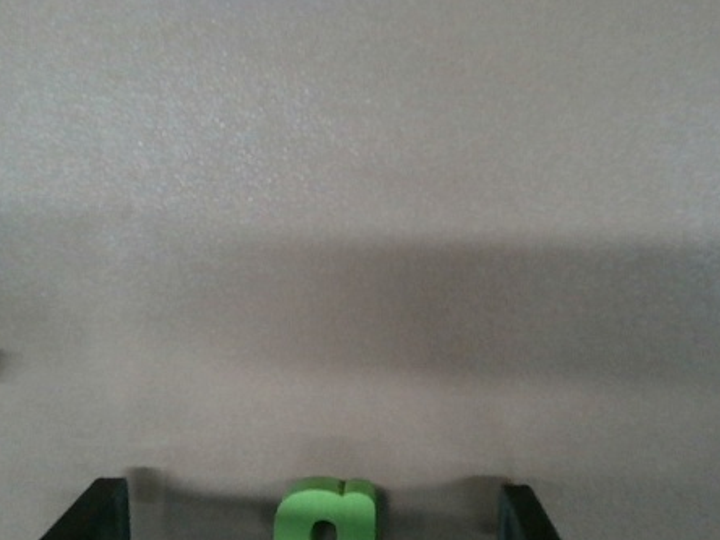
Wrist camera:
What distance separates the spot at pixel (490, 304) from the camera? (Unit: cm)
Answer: approx. 14.5 centimetres
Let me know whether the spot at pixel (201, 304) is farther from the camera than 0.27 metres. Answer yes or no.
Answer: no
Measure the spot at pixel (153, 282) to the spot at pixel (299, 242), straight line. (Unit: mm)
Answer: approx. 36 millimetres
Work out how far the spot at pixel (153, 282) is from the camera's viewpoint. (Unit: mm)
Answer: approx. 148 millimetres
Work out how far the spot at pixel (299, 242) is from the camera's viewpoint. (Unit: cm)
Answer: approx. 14.6 centimetres
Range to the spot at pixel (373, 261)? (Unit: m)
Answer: approx. 0.145 metres
